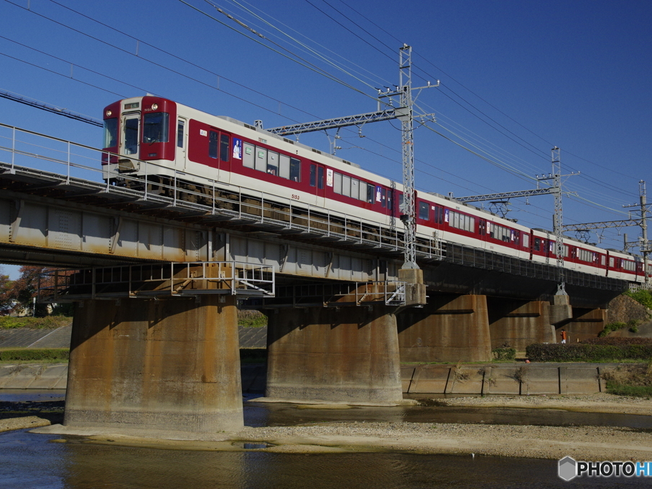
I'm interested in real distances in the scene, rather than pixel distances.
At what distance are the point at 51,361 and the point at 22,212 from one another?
43.7 metres

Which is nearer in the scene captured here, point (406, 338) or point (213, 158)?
point (213, 158)

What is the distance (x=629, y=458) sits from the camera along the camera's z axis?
2128 centimetres

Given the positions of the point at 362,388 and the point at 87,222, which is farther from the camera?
the point at 362,388

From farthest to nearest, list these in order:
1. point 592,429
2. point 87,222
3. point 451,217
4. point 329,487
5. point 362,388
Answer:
point 451,217 > point 362,388 > point 592,429 > point 87,222 > point 329,487

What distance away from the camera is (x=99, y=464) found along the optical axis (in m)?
21.6

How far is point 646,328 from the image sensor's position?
65.1 m

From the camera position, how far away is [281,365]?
41063 mm

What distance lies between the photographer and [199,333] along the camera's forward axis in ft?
85.9

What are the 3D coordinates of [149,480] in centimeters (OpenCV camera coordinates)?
(-494, 662, 1967)

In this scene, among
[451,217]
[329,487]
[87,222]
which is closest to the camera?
[329,487]

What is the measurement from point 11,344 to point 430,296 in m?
44.8

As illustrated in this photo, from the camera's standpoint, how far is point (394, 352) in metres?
39.5

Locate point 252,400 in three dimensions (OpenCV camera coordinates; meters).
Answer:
(-4.25, 8.99, 40.57)

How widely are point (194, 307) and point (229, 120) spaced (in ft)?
27.4

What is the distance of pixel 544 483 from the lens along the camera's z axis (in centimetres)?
1908

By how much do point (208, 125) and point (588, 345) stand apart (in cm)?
3347

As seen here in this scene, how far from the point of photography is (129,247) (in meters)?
24.0

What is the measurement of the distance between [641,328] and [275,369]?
1598 inches

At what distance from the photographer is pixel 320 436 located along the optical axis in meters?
26.5

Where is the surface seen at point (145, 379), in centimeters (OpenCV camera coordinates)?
(-684, 511, 2658)

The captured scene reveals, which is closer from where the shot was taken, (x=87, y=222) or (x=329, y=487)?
(x=329, y=487)

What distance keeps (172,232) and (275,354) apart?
1704 cm
